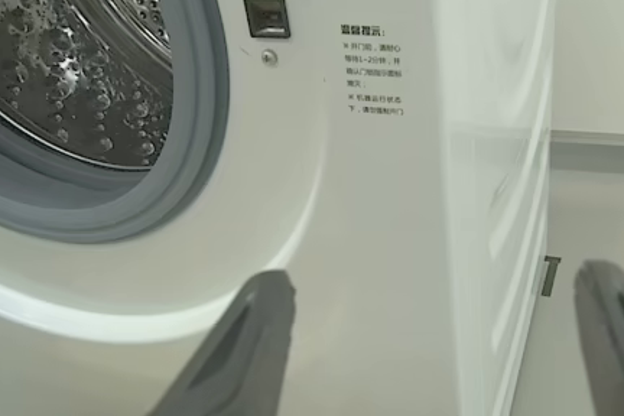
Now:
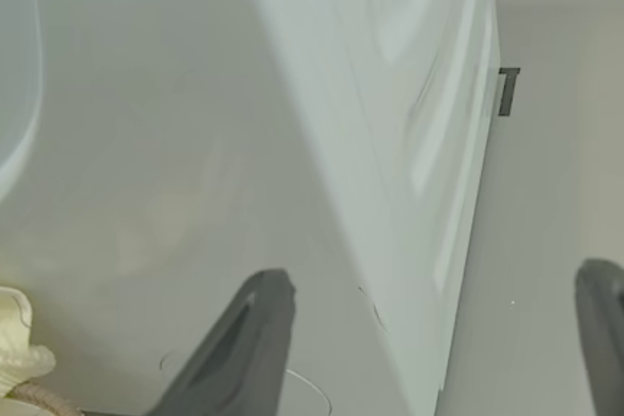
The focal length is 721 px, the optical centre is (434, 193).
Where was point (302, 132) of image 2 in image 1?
[447, 304]
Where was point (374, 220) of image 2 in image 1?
[470, 367]
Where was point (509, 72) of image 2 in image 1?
[552, 260]
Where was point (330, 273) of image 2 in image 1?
[435, 400]
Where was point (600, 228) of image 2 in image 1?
hidden
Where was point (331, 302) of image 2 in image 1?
out of view
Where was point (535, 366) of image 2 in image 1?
out of view
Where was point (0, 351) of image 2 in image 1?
out of view
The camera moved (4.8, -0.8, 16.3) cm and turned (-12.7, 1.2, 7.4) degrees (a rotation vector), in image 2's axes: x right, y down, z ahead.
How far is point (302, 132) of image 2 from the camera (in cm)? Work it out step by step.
Same point in image 1: (447, 304)
Lens distortion: small
Corrected for the turn = (447, 304) rotated by (12.7, -1.2, -7.4) degrees = (436, 142)
Parallax in x = 436 - 302 = 134 px
Pixels from centre = 436 - 434 = 2 px
Depth = (focal length × move right - pixels from centre × move ahead) / parallax = (721 × 4.8 - 2 × 16.3) / 134 = (3460.8 - 32.6) / 134 = 3428.2 / 134 = 25.6 cm
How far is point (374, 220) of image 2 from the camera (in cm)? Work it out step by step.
Same point in image 1: (470, 367)
Lens distortion: small
Corrected for the turn = (470, 367) rotated by (12.7, -1.2, -7.4) degrees = (465, 199)
Parallax in x = 465 - 374 = 91 px
Pixels from centre = 465 - 434 = 31 px
Depth = (focal length × move right - pixels from centre × move ahead) / parallax = (721 × 4.8 - 31 × 16.3) / 91 = (3460.8 - 505.3) / 91 = 2955.5 / 91 = 32.5 cm
